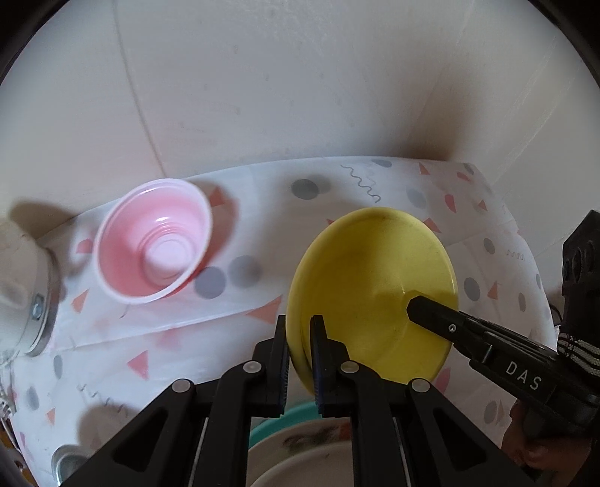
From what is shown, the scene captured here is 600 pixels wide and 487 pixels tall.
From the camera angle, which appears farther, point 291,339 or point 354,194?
point 354,194

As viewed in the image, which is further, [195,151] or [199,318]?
[195,151]

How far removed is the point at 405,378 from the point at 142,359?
21.4cm

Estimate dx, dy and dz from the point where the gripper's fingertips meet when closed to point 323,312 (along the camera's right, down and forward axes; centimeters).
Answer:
(1.7, -0.1, 1.5)

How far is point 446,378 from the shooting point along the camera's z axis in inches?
7.10

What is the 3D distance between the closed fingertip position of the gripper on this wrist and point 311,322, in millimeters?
16

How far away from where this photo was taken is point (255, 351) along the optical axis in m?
0.10

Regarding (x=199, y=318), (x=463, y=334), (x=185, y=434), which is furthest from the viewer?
(x=199, y=318)

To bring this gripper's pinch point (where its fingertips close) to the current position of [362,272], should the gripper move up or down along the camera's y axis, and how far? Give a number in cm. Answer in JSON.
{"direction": "up", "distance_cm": 2.6}

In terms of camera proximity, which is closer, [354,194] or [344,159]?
[354,194]

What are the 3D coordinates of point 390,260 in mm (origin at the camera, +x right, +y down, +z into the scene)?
(65, 0, 152)

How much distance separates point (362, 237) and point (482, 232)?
28.0 cm

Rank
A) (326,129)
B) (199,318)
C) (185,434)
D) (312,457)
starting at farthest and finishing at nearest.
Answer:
(326,129)
(199,318)
(312,457)
(185,434)

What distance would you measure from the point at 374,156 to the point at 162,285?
330 mm

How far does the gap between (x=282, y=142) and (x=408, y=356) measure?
26.8cm

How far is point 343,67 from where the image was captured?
0.18 meters

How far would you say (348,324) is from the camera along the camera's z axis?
15.1 centimetres

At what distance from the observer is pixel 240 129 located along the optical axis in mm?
225

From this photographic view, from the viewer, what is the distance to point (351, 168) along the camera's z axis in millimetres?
286

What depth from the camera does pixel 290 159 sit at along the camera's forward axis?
0.929ft

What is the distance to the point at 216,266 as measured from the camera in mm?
206

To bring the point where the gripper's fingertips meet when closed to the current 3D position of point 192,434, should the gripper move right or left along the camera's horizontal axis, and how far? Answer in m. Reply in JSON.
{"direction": "left", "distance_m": 0.035}

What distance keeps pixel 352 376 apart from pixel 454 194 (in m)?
0.36

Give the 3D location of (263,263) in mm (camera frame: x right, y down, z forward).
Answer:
(-32, 3, 213)

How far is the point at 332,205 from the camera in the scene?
253 millimetres

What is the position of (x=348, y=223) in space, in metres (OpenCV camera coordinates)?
(0.028, -0.020, 0.124)

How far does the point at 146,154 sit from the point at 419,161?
15.70 inches
